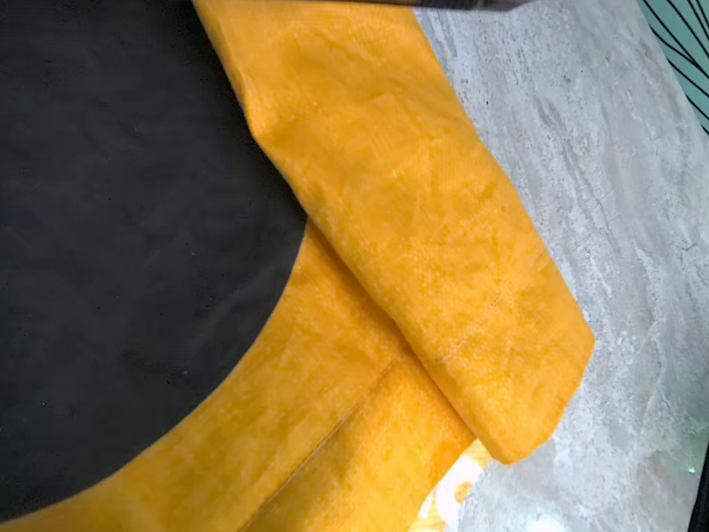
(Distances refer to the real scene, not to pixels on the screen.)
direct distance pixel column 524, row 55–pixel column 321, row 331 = 7.9 inches.
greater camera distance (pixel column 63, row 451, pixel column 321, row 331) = Pixel column 321, row 331.
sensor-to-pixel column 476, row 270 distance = 6.6 inches.
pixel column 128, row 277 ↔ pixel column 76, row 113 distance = 1.7 inches.
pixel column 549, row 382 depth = 6.8 inches.
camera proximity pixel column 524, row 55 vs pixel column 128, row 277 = Pixel column 128, row 277.
